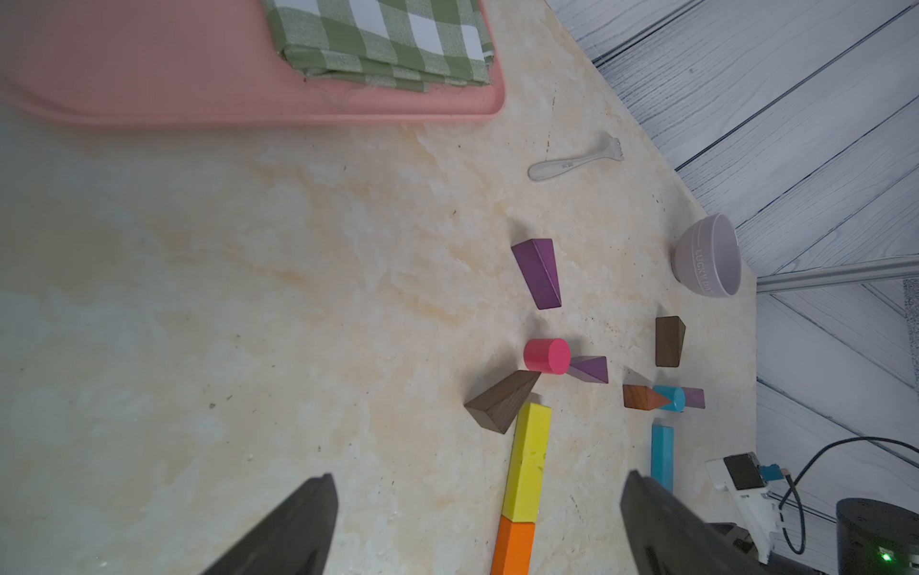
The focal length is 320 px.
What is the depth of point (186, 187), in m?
0.168
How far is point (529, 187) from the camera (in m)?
0.322
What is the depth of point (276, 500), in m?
0.178
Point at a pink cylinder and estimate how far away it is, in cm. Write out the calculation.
Pixel: (547, 354)
Edge pixels: (523, 356), (570, 356)
Span in pixels = 570 − 523 = 47 px
True span ≈ 4.1 cm
Distance = focal length × true span ÷ span in pixels = 320 × 4.1 ÷ 47 = 27.9 cm
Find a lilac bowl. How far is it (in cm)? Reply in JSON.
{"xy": [706, 254], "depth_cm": 43.2}
